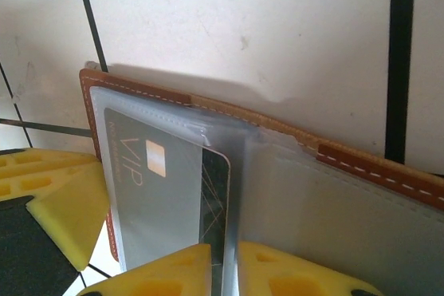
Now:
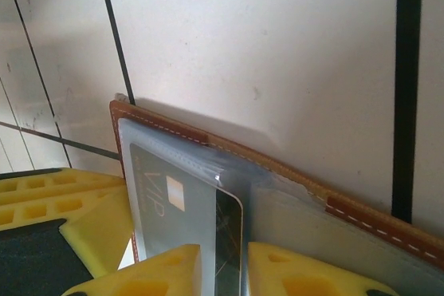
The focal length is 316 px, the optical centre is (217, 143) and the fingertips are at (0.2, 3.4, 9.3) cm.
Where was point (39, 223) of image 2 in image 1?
[2, 201]
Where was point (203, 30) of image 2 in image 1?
out of view
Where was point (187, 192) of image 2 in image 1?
[169, 156]
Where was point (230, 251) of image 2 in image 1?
[216, 214]
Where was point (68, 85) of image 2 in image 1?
[29, 59]
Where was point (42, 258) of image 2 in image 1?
[8, 239]
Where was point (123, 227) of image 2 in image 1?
[97, 204]
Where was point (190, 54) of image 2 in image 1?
[170, 7]
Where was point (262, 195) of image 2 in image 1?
[252, 149]
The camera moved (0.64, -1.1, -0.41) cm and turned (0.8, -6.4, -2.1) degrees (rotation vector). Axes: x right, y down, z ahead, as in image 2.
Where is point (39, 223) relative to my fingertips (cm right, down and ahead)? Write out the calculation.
Match in image 1: (2, 201)
Lens distortion: small
Without the rotation = (2, 201) rotated by (-0.8, 6.4, 2.1) degrees = (48, 195)
Shift in y = 195 - 223 = -28 px
Pixels from centre = 195 - 143 = 52 px
Depth = (focal length * move down - pixels from centre * move ahead) / shift = (316 * (-1.1) - 52 * (-0.41)) / (-28) = (-347.6 - (-21.32)) / (-28) = -326.28 / (-28) = 11.7 cm
Right of the camera = (x - centre x) * depth / focal length = (39 - 217) * 11.7 / 316 = -6.6 cm
Down from the camera = (y - centre y) * depth / focal length = (223 - 143) * 11.7 / 316 = 3.0 cm
Offset = (right, down, depth) - fingertips = (-6.6, 3.0, 11.7) - (0.2, 3.4, 9.3) = (-6.8, -0.4, 2.4) cm
Between the fingers? no
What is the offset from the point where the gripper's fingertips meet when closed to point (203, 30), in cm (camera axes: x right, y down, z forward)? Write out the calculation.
Match in image 1: out of view, so can't triangulate
Estimated depth ~ 9.0 cm
Right of the camera = (x - centre x) * depth / focal length = (203 - 217) * 9.0 / 316 = -0.4 cm
Down from the camera = (y - centre y) * depth / focal length = (30 - 143) * 9.0 / 316 = -3.2 cm
Offset = (right, down, depth) - fingertips = (-0.4, -3.2, 9.0) - (0.2, 3.4, 9.3) = (-0.6, -6.6, -0.3) cm
Between the fingers? no
